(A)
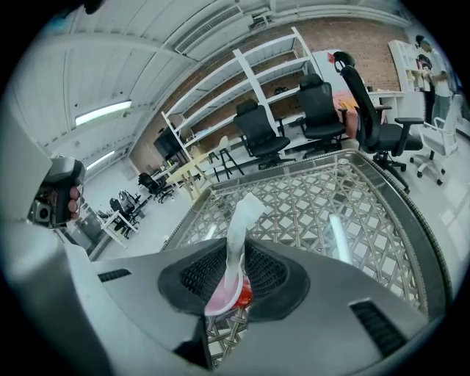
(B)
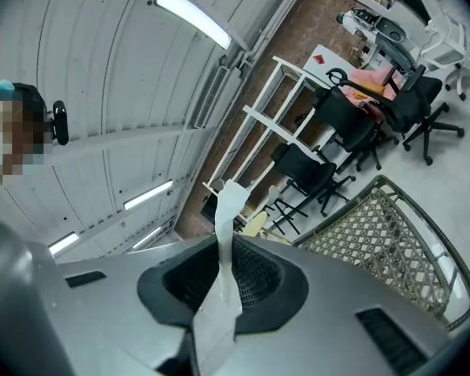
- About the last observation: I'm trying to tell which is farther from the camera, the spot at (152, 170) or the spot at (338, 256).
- the spot at (152, 170)
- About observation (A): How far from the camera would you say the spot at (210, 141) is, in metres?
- 2.78 m
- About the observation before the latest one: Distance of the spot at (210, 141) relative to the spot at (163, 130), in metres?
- 1.40 m
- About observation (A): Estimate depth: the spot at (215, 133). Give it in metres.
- 2.62 m
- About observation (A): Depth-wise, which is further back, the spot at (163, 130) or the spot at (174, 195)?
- the spot at (174, 195)
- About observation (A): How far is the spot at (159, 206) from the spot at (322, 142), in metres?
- 4.39 m
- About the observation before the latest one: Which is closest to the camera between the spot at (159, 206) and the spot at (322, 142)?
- the spot at (322, 142)
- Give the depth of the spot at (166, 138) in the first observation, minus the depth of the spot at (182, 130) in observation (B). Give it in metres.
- 0.43 m
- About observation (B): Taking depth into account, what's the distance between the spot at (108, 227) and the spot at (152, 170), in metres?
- 1.63 m
